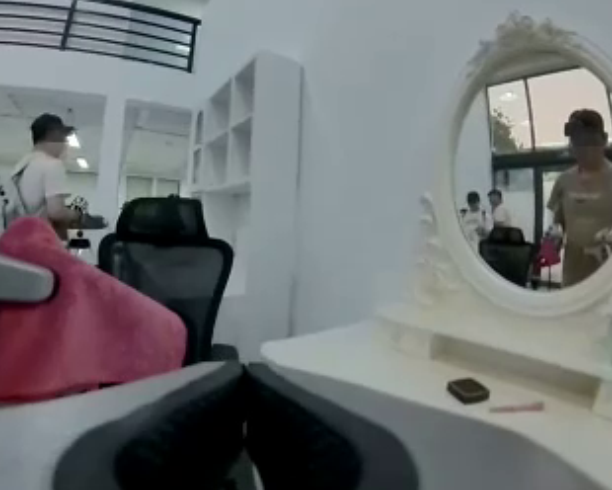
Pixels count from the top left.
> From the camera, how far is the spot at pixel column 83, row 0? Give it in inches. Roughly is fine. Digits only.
84
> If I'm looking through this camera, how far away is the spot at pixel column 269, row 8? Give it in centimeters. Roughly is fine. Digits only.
166
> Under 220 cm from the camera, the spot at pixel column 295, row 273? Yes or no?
Yes.
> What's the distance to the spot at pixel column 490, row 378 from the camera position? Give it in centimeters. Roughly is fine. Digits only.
63
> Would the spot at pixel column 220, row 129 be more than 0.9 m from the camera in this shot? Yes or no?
Yes.
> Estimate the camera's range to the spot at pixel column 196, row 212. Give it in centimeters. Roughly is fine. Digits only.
106
